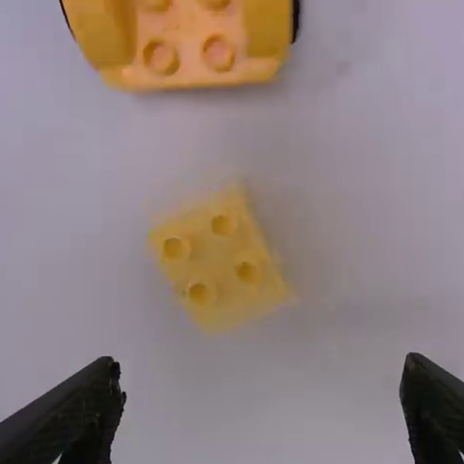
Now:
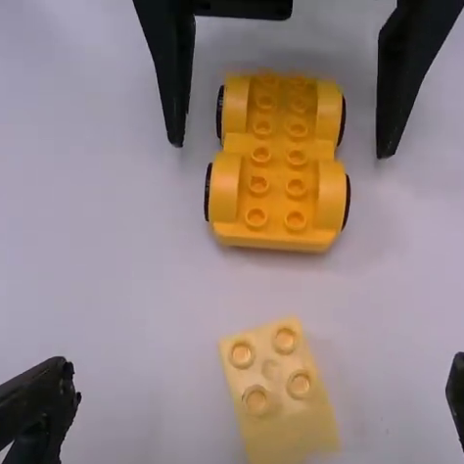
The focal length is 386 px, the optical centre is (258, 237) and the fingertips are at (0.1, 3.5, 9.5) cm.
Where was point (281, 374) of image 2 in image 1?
[223, 263]
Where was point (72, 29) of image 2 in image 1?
out of view
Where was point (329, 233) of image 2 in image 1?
[270, 61]
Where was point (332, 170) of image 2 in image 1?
out of view
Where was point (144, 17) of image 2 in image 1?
out of view
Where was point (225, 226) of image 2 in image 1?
[117, 74]
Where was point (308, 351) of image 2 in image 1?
[252, 235]
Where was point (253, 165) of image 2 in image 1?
out of view
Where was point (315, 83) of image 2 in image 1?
out of view
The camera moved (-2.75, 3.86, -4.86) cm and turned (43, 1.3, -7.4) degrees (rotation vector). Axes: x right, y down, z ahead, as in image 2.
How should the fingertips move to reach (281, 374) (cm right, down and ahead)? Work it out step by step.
Same point in image 1: (223, 263)
Lens distortion: small
Without the rotation = (223, 263) rotated by (-43, -1.3, 7.4) degrees = (166, 639)
Shift in y = 639 - 374 = 265 px
Pixels from centre = 639 - 237 = 402 px
Depth = (focal length * move down - pixels from centre * move ahead) / shift = (386 * 3.86 - 402 * (-4.86)) / 265 = (1489.96 - (-1953.72)) / 265 = 3443.68 / 265 = 13.0 cm
Right of the camera = (x - centre x) * depth / focal length = (281 - 258) * 13.0 / 386 = 0.8 cm
Down from the camera = (y - centre y) * depth / focal length = (374 - 237) * 13.0 / 386 = 4.6 cm
Offset = (right, down, depth) - fingertips = (0.8, 4.6, 13.0) - (0.1, 3.5, 9.5) = (0.7, 1.1, 3.5) cm
Between the fingers? no
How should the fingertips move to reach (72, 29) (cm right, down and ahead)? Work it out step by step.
Same point in image 1: out of view, so can't triangulate
Depth by eye: about 23.8 cm
Right of the camera: about -11.6 cm
Down from the camera: about -13.0 cm
Offset = (right, down, depth) - fingertips = (-11.6, -13.0, 23.8) - (0.1, 3.5, 9.5) = (-11.7, -16.5, 14.3) cm
Between the fingers? no
